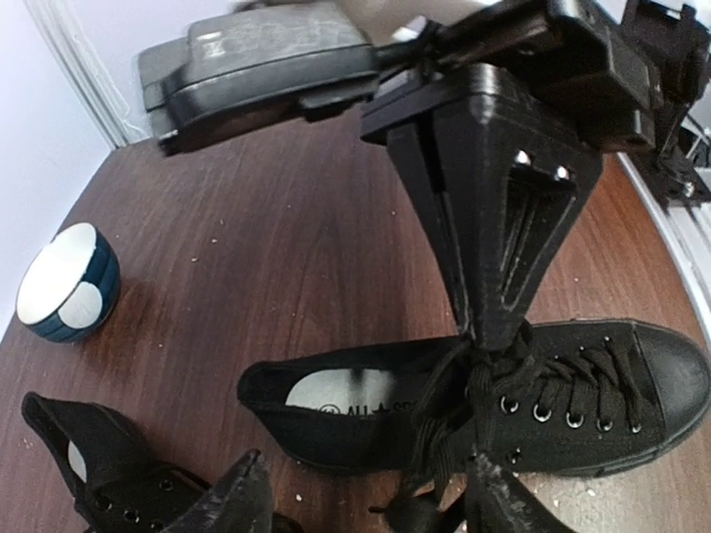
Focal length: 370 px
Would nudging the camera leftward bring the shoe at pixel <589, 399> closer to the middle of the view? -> No
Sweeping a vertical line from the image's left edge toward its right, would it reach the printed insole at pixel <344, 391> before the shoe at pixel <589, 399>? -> Yes
